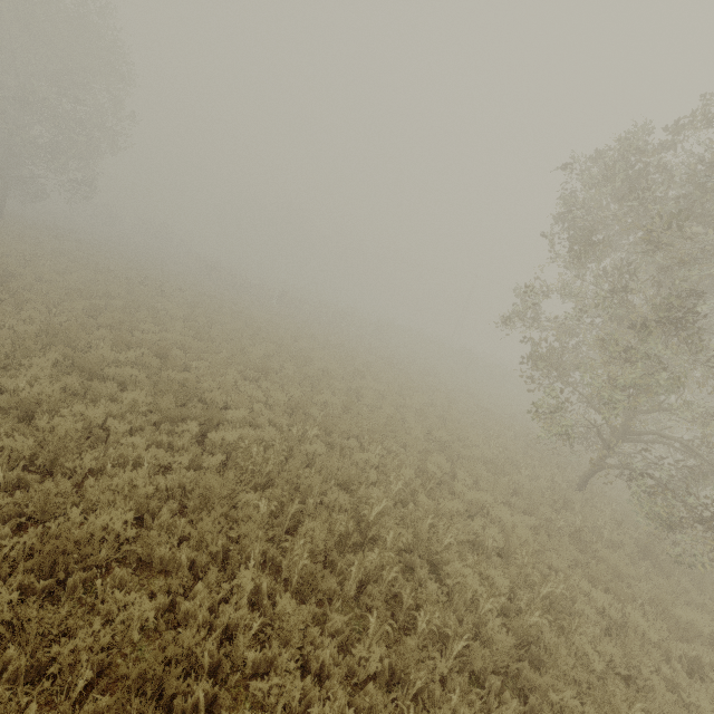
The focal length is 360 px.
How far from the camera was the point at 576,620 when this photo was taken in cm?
573

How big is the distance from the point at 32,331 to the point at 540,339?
51.1 feet

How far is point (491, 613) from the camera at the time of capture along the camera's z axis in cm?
583

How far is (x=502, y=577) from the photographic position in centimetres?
640

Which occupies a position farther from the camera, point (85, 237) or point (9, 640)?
point (85, 237)

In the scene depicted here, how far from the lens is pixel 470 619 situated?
18.1 ft

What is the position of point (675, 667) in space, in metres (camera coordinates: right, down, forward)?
(5.48, 5.35, 6.14)

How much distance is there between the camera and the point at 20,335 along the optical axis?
9.21 meters

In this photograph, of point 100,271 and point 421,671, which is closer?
point 421,671

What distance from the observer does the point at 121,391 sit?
9.25m

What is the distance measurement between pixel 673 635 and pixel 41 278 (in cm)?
2354

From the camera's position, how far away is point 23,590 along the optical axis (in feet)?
13.2

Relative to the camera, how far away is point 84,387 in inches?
310

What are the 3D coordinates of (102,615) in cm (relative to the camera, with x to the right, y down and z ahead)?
(-286, 290, 401)

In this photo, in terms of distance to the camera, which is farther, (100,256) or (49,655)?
(100,256)

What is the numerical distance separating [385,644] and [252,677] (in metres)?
1.68

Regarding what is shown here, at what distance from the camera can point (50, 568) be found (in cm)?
430

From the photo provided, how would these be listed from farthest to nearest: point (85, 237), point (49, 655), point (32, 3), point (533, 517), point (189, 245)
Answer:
1. point (189, 245)
2. point (85, 237)
3. point (32, 3)
4. point (533, 517)
5. point (49, 655)

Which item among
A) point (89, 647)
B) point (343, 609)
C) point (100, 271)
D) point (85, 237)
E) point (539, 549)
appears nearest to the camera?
point (89, 647)

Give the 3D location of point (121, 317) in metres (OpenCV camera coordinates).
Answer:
(-8.75, -1.47, 13.23)

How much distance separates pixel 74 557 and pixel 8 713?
139cm
